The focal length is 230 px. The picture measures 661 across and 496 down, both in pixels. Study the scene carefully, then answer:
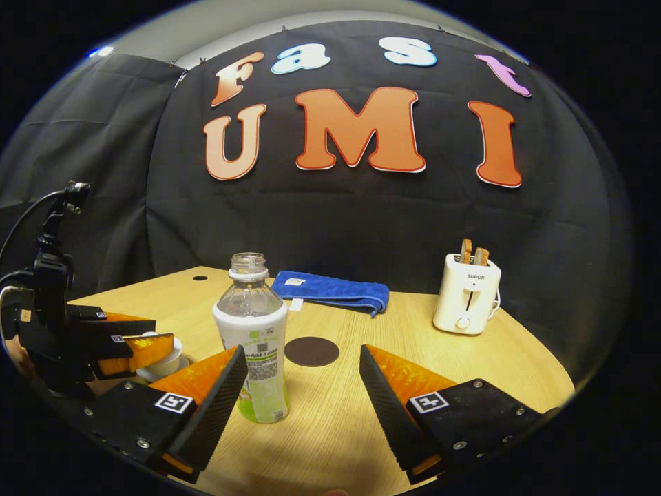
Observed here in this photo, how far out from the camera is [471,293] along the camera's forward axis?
333 mm

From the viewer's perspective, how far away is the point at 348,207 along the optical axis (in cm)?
56.1

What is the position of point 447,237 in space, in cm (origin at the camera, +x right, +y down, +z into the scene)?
(29.9, -3.2, 50.2)

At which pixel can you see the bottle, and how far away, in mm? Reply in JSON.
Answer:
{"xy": [255, 337], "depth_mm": 126}

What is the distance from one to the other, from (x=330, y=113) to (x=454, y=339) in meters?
0.678

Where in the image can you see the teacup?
[162, 365]

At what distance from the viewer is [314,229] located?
598 mm

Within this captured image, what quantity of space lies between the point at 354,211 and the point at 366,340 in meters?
0.353

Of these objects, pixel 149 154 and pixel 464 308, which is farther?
pixel 149 154

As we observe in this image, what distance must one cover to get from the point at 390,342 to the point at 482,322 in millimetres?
199

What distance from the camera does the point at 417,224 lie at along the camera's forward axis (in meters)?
0.523

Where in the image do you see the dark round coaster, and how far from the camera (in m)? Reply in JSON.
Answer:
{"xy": [311, 351], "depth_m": 0.313}

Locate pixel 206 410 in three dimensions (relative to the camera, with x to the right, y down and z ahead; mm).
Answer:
(-49, 78, 57)

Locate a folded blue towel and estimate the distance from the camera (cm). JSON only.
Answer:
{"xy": [332, 288], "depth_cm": 52.8}

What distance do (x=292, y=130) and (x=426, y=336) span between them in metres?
0.668

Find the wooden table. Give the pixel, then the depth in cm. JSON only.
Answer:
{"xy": [410, 344], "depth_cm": 33.9}

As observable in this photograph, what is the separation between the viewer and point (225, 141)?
1.985ft

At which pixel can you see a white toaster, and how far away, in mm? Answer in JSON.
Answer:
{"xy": [468, 293], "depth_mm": 338}

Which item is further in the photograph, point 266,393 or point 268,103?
point 268,103

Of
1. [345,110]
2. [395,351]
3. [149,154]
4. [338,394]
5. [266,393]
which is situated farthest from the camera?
[149,154]

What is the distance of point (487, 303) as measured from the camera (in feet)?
1.069

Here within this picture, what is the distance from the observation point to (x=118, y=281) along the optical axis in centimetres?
62.8

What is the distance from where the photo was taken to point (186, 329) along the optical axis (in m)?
0.313
